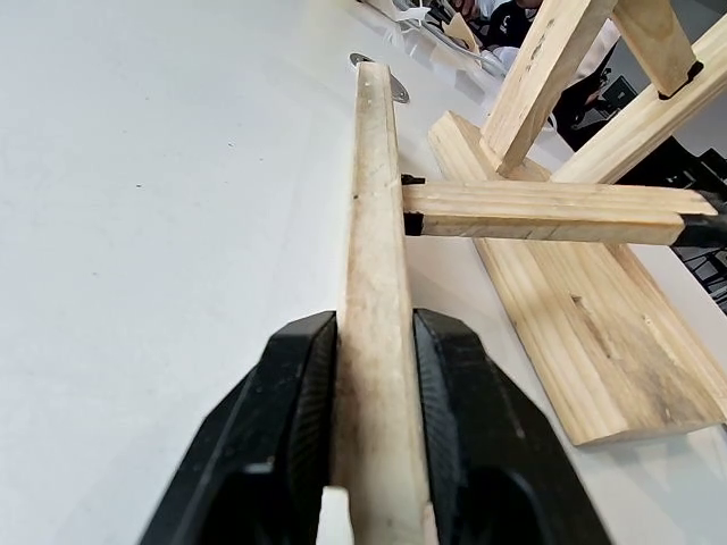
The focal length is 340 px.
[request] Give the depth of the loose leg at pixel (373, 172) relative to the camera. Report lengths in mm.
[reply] 137 mm
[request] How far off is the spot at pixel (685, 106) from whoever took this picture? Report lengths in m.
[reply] 0.233 m
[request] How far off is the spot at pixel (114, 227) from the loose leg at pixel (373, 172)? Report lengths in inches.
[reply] 3.8 in
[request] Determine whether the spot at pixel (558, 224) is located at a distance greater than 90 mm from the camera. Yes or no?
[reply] yes
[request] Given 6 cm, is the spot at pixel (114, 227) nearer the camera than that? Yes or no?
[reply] no
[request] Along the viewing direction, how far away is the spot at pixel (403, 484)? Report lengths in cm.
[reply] 6.8 cm
